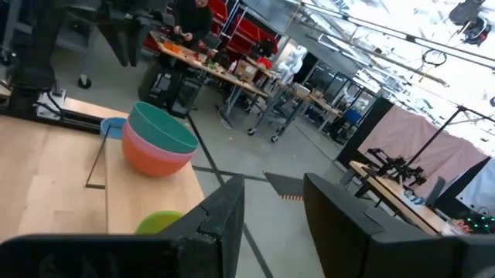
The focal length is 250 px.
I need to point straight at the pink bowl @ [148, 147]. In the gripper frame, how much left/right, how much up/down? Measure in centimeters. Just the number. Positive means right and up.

[-18.8, -11.2]

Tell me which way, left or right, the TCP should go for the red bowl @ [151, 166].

left

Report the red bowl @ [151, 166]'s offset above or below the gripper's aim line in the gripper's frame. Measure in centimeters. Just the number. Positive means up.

-15.1

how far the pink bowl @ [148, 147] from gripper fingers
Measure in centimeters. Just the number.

38.2

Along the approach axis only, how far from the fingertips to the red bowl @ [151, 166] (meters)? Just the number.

0.318

